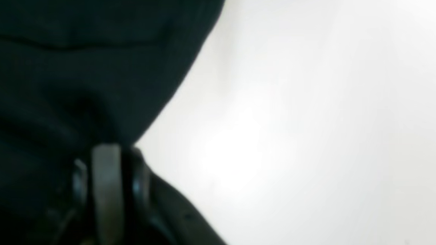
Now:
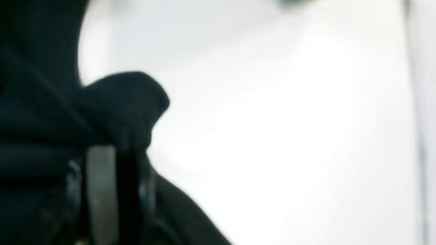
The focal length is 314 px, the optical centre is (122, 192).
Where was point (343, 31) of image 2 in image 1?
out of view
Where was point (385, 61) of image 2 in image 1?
out of view
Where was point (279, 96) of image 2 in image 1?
out of view
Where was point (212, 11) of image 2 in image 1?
out of view
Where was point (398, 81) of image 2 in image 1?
out of view
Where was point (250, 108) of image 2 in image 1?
out of view
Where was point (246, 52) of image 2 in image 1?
out of view
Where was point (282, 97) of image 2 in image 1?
out of view
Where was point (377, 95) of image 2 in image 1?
out of view
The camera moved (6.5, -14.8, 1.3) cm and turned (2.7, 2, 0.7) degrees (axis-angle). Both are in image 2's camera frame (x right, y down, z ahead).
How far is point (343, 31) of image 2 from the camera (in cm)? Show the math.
Match in image 1: out of view, so can't triangulate
Estimated depth ~ 24.9 cm
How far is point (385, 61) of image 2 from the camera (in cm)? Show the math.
Match in image 1: out of view, so can't triangulate
Estimated depth ~ 26.0 cm
